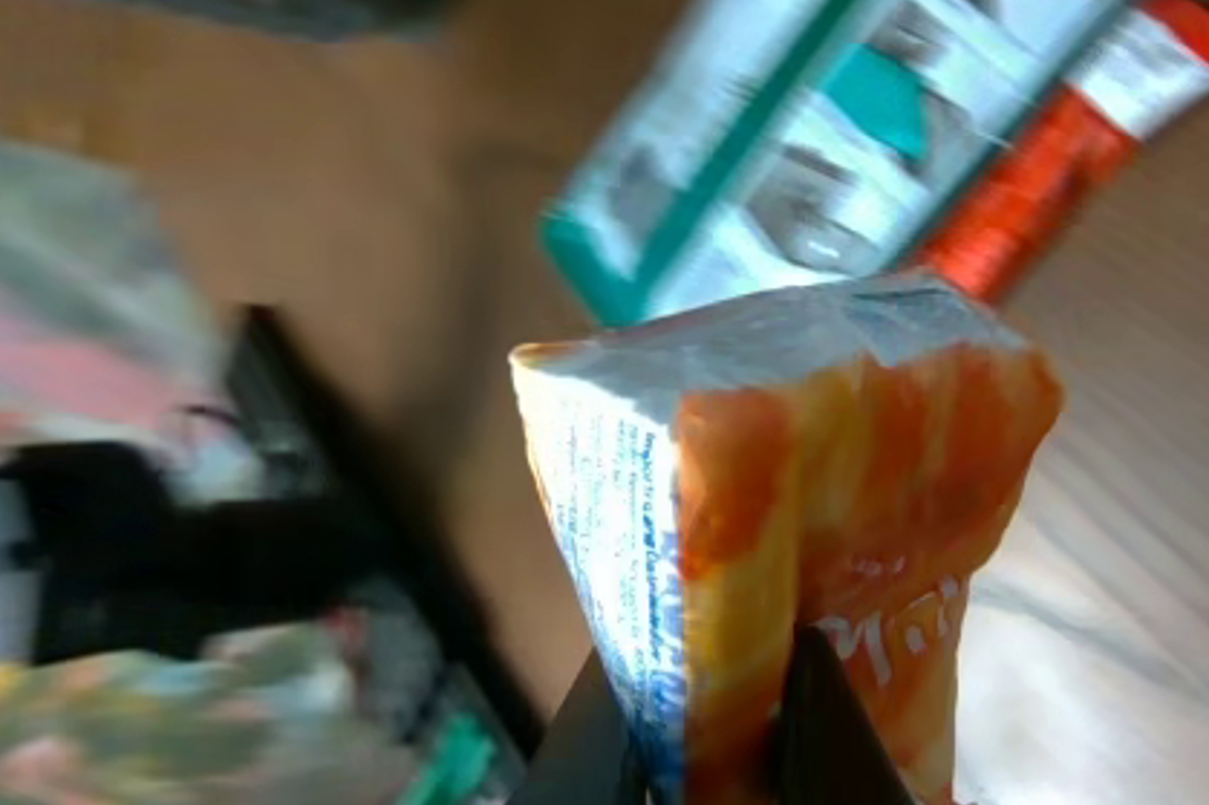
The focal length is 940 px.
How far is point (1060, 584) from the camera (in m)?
0.26
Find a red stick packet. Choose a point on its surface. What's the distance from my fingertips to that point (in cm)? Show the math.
Where the fingertips would meet: pixel (702, 718), depth ≈ 9.5 cm
Red stick packet: pixel (1164, 59), depth ≈ 23.9 cm
Forward = object depth - fingertip depth = 23.9 - 9.5 = 14.4 cm
Right of the fingertips ≈ 11.8 cm
Down from the fingertips ≈ -11.6 cm
Straight-line distance = √(forward² + right² + down²) = √(14.4² + 11.8² + (-11.6)²) = 21.9 cm
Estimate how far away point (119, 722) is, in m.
1.30
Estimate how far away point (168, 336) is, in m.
0.98
